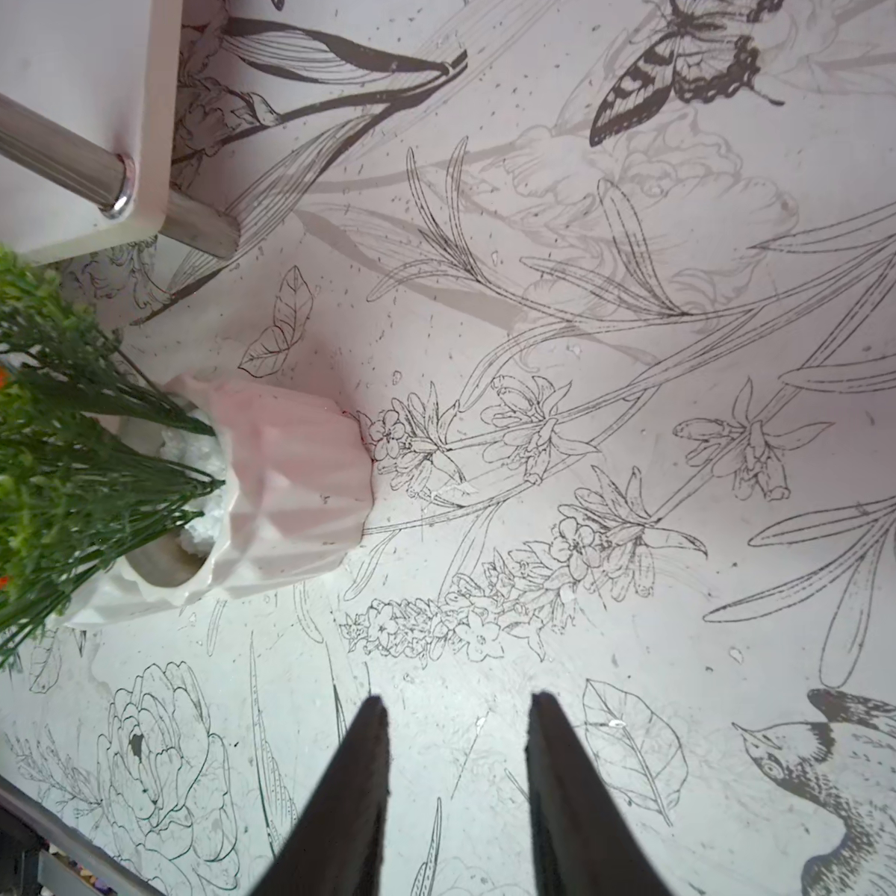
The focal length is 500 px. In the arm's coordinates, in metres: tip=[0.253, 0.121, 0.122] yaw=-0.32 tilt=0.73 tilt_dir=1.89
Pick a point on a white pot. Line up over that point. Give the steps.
White pot: pixel (291, 443)
Spot straight below the gripper: (597, 610)
Gap right in the image: about -0.110 m
Gap up in the image: about 0.061 m
Image right, in the arm's axes = (cos(yaw), sin(yaw)) = (cos(-0.32), sin(-0.32)) = (0.949, -0.315)
Image up, in the arm's axes = (-sin(yaw), cos(yaw)) = (0.315, 0.949)
Move = gap right * image right + gap up * image up = -0.110 * (0.949, -0.315) + 0.061 * (0.315, 0.949) = (-0.085, 0.093) m
New position = tip + move = (0.253, 0.121) + (-0.085, 0.093) = (0.168, 0.214) m
Distance to move = sqrt((-0.085)^2 + 0.093^2) = 0.126 m
Lined up already (within 0.02 m)? 0.126 >= 0.02, so no
